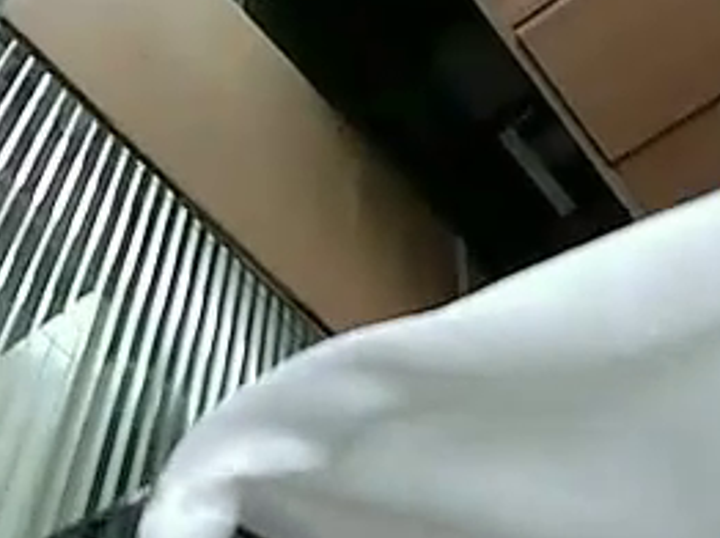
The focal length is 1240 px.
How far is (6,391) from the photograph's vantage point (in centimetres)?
108.7

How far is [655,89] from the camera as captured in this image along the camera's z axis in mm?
1473

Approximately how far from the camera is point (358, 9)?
187.7cm

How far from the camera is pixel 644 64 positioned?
57.33 inches

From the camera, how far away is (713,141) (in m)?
1.50

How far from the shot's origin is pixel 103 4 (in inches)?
59.84

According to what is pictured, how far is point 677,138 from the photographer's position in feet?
4.93

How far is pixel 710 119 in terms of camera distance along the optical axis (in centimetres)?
148.7

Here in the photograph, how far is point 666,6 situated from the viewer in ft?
4.65
